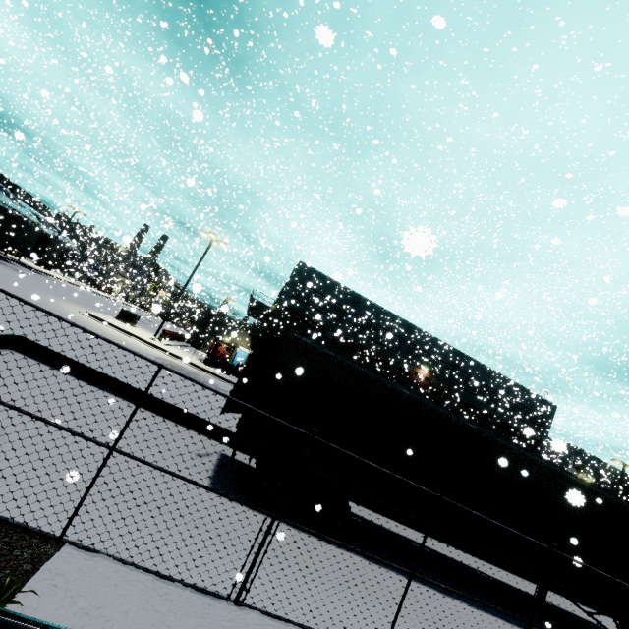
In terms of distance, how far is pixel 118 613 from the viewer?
109 inches

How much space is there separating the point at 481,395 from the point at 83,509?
46206 mm

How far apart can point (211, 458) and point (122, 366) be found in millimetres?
5796

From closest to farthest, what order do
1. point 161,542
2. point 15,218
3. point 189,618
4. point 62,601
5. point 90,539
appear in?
point 62,601, point 189,618, point 90,539, point 161,542, point 15,218

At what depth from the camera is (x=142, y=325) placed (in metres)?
33.5

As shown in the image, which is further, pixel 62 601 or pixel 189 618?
pixel 189 618

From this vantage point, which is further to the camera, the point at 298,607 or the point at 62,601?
the point at 298,607

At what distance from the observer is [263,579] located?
14.4ft

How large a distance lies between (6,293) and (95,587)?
10.3ft

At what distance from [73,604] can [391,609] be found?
5.45 metres

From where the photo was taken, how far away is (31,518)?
138 inches

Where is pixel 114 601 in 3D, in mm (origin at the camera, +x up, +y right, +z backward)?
(-2621, -1823, -2867)

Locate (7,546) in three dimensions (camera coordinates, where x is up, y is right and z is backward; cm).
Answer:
(-219, -290, -297)

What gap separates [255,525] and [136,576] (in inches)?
137

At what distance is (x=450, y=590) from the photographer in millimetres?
4273

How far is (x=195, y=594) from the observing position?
3.49 metres

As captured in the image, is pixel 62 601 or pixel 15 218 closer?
pixel 62 601

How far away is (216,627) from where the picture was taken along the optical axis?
3.15 metres

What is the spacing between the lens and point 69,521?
3379mm

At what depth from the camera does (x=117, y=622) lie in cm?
269

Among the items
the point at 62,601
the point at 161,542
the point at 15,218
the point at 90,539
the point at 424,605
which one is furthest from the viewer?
the point at 15,218

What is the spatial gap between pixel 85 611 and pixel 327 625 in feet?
9.86

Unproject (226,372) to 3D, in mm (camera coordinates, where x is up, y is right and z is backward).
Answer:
(-5070, -7626, -27266)
